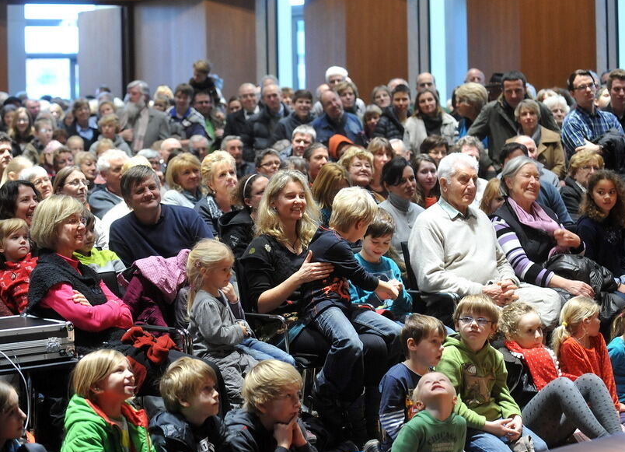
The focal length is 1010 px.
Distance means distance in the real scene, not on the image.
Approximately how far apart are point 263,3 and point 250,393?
449 inches

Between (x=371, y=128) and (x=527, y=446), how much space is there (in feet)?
17.4

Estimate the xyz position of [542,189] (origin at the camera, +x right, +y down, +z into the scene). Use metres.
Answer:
(1.39, -0.22, 6.13)

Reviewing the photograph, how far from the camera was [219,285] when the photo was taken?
4258mm

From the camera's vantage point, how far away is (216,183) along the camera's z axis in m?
5.90

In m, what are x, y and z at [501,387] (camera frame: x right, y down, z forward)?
(0.79, 0.67, 4.22)

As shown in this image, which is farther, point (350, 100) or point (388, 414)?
point (350, 100)

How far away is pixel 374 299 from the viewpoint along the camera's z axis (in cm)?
500

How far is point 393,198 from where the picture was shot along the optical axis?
5.71m

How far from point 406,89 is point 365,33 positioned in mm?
4314

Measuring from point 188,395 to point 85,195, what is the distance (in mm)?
2648

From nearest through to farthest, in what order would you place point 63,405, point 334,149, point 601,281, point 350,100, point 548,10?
point 63,405, point 601,281, point 334,149, point 350,100, point 548,10

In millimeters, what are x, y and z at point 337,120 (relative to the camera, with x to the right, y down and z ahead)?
(216, -898, 8667)

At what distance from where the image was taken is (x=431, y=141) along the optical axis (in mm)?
7050

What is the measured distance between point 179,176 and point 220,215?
1.91 ft

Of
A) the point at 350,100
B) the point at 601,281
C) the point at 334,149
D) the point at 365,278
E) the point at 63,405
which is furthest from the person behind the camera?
the point at 350,100

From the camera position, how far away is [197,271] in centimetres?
423

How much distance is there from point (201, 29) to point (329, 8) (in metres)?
2.21

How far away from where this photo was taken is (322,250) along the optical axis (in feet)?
14.8

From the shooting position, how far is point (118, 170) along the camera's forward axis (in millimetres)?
6398

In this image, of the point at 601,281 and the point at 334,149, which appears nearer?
the point at 601,281

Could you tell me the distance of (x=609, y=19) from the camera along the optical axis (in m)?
11.8

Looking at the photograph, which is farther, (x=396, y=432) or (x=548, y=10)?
(x=548, y=10)
